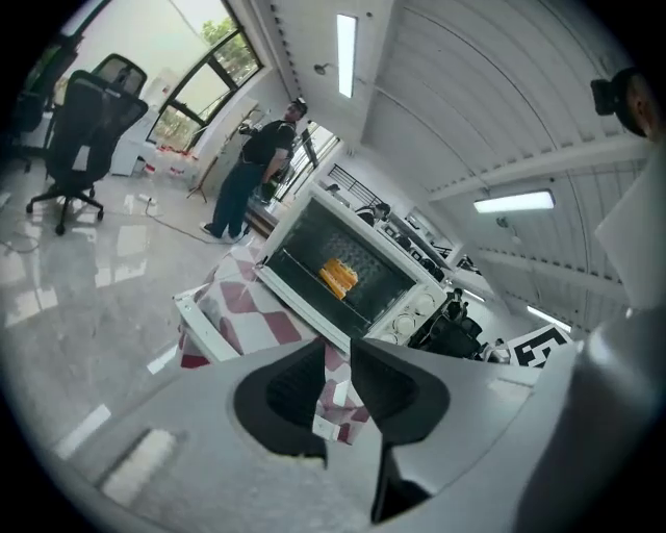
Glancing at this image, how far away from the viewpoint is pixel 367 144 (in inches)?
114.45

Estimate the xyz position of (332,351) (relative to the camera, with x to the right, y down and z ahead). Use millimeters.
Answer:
(-8, 208, 334)

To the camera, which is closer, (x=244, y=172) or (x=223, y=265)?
(x=223, y=265)

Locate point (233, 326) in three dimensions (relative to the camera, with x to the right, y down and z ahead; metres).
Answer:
(-0.167, 0.107, 0.220)

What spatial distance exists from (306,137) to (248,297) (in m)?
5.198

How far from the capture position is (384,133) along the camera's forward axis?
2.372 metres

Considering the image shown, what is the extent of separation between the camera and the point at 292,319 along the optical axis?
340 millimetres

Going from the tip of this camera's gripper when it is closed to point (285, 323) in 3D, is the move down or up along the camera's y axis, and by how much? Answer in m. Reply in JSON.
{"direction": "down", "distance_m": 0.079}

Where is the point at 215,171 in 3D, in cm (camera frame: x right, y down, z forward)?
(-199.1, -149.8, 202.8)

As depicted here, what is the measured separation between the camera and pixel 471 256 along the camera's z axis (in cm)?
309.8

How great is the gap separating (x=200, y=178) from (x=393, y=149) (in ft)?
11.689

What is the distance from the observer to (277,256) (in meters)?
0.394

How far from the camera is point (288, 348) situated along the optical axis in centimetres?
8.9

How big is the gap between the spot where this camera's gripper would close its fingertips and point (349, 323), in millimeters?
306

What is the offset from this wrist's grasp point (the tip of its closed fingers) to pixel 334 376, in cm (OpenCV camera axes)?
(-1.1, 17.6, 16.2)

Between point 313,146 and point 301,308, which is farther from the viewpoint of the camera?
point 313,146

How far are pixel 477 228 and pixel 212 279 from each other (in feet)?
13.185

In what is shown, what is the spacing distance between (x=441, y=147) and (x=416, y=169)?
36.40 inches

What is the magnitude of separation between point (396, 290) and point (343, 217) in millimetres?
225

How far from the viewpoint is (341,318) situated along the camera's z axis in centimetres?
39.7

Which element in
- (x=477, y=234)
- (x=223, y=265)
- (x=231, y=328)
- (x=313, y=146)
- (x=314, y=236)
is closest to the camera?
(x=231, y=328)

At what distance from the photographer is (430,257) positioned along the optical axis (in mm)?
3076

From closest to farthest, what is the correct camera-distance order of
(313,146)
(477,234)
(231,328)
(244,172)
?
(231,328) → (244,172) → (477,234) → (313,146)

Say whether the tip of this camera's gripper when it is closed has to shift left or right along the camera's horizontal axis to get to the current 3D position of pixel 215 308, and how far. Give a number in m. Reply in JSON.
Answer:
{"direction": "left", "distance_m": 0.212}

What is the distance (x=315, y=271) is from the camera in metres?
0.439

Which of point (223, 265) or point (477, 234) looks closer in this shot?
point (223, 265)

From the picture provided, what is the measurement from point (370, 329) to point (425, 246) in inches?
121.93
